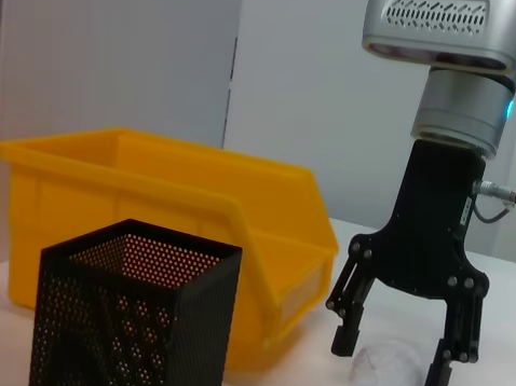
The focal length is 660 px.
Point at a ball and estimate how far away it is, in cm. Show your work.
Location: (388, 376)
Edges: (350, 376), (424, 376)
Span in pixels = 424 - 350 = 74 px
True span: about 4.5 cm
Distance = focal length * true span / span in pixels = 660 * 4.5 / 74 = 40.1 cm
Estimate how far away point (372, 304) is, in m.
0.593
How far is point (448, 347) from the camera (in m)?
0.374
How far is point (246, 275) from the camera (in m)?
0.409
